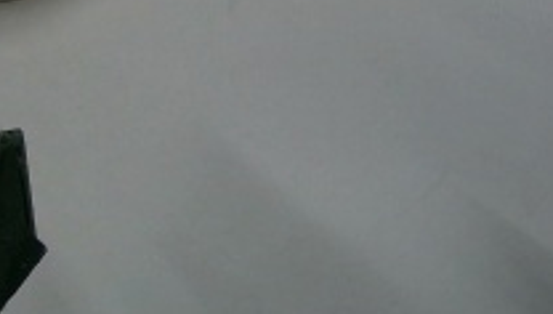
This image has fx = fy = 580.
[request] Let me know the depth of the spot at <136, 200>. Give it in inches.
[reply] About 5.4 inches.
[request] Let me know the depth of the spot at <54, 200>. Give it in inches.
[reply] About 5.5 inches.
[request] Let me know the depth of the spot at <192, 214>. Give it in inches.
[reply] About 5.2 inches.
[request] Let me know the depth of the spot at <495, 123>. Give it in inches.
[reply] About 5.2 inches.
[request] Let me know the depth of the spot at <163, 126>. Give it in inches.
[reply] About 5.7 inches.
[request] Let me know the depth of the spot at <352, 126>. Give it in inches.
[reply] About 5.4 inches.
